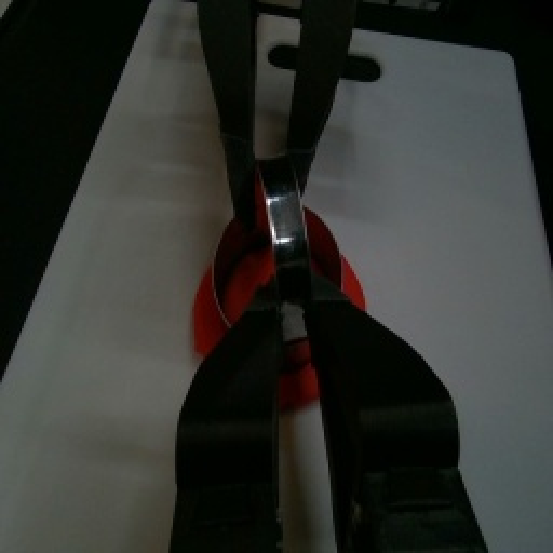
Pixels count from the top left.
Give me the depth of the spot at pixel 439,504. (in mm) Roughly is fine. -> Roughly 66 mm.
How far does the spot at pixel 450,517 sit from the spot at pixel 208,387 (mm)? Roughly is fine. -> Roughly 55 mm.
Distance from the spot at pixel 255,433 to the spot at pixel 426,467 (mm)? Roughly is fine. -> Roughly 36 mm.
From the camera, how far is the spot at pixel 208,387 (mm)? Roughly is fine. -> Roughly 82 mm.
